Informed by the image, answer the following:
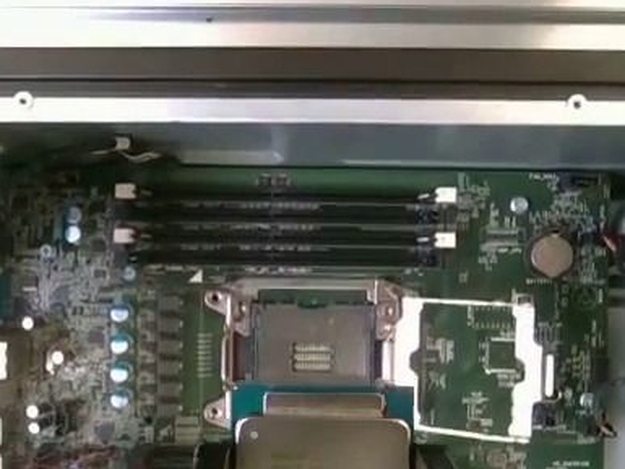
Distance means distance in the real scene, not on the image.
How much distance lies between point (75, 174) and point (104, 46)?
162mm

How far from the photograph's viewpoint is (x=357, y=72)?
162 mm

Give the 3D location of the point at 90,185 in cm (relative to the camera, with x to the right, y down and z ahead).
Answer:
(-10.8, -2.4, 30.7)

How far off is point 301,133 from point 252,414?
0.117m

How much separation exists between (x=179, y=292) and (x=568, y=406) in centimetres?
19.9

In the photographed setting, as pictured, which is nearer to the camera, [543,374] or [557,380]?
[543,374]

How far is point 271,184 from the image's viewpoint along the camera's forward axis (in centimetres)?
31.1

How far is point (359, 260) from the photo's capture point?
0.309 m

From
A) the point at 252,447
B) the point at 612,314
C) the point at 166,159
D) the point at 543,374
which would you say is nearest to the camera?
the point at 252,447

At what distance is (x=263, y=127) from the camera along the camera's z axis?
0.168 meters

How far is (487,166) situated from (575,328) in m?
0.091

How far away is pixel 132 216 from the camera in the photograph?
0.976ft

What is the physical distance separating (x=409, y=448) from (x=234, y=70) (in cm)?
10.3

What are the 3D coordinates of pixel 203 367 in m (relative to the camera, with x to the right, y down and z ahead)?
(-0.053, 0.065, 0.305)

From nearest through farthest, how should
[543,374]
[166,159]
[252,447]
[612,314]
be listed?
[252,447] → [543,374] → [166,159] → [612,314]

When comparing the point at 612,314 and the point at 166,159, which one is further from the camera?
the point at 612,314

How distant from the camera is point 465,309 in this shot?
315 millimetres

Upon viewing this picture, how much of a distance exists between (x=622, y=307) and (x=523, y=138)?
139mm

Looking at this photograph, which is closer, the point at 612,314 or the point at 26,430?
the point at 26,430

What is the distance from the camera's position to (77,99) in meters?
0.159

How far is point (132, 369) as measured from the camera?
303mm

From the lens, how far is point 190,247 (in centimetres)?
30.7

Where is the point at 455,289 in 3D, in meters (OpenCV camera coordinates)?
(0.069, 0.027, 0.315)
